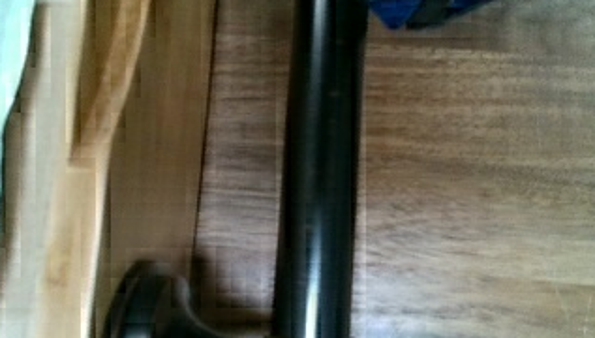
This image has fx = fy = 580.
Prompt: I'd like to know the distance between the spot at <432, 312> and the spot at <228, 203>.
Options: 2.4 centimeters | 8.7 centimeters | 4.6 centimeters
Response: 8.7 centimeters

Prompt: Work out how far the spot at <395, 139> is from the camera's viewpoint.
Options: 102.0 centimeters | 22.6 centimeters | 48.0 centimeters | 216.8 centimeters
Response: 22.6 centimeters

Prompt: What is the distance between the camera and the spot at <432, 312>?
Options: 39.1 centimeters | 11.9 centimeters | 21.5 centimeters | 70.9 centimeters
Response: 21.5 centimeters

